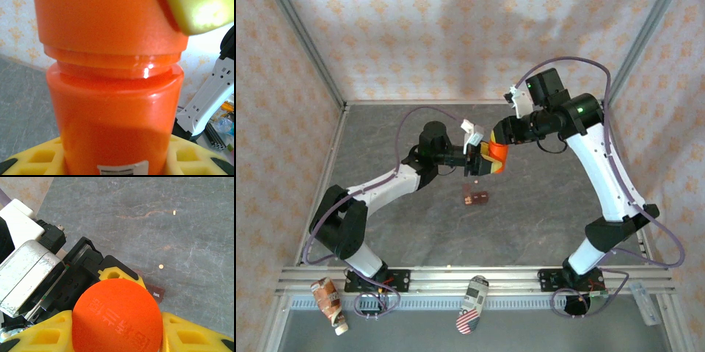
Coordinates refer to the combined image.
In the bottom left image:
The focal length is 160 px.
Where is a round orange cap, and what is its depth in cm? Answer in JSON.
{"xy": [117, 321], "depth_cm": 7.6}
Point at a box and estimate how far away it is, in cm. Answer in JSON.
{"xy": [154, 292], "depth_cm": 39.5}
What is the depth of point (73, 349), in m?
0.057
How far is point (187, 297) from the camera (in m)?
0.383
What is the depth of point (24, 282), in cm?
9.0
